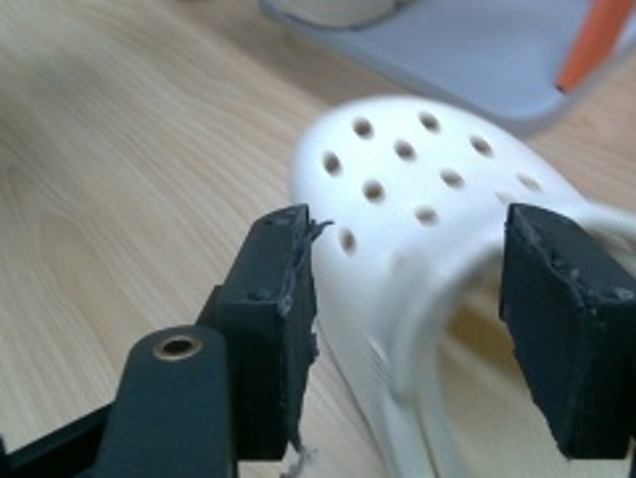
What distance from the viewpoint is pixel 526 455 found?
189mm

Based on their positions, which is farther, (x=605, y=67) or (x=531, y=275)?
(x=605, y=67)

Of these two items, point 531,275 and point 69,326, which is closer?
point 531,275

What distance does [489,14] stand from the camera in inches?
12.61

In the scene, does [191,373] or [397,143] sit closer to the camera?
[191,373]

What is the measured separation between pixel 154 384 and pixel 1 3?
22.08 inches

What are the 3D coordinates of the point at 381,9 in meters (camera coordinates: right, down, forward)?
(0.038, -0.137, 0.336)

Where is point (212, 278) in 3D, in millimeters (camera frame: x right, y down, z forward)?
(-48, 18, 269)

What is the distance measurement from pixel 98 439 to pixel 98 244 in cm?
24.9

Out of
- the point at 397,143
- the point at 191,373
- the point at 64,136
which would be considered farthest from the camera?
the point at 64,136

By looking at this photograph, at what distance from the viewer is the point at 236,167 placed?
31.0cm

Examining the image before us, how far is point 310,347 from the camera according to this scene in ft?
0.300

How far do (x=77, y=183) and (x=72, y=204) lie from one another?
16 mm

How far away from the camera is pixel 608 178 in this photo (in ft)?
0.802

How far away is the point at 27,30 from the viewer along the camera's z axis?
1.535 ft

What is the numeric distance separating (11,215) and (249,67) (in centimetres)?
16.2

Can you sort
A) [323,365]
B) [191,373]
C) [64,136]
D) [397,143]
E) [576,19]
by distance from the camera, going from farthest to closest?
[64,136] → [576,19] → [323,365] → [397,143] → [191,373]

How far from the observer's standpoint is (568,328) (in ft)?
0.244

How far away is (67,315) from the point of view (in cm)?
27.9

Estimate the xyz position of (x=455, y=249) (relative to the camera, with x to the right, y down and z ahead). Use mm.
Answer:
(35, 3, 143)

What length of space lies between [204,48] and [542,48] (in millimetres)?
218

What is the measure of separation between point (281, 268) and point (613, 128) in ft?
0.778

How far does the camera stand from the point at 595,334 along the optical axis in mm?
70
